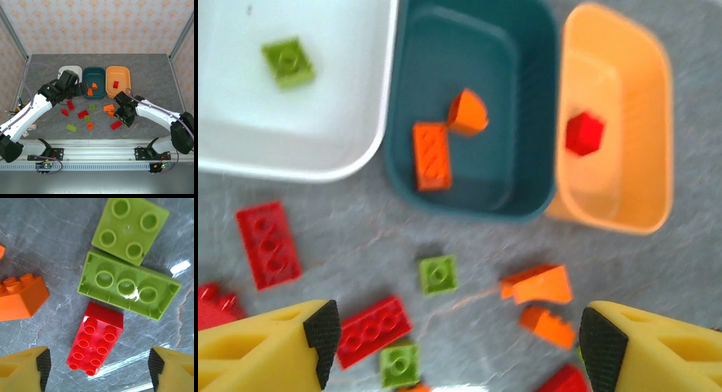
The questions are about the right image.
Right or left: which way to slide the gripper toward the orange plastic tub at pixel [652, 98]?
Right
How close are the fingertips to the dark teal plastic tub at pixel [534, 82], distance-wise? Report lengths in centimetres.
31.8 centimetres
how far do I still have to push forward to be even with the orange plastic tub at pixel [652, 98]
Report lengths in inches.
13.7 inches
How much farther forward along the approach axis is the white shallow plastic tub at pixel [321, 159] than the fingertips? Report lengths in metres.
0.202 metres
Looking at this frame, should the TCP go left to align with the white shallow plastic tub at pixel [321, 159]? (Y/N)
Y
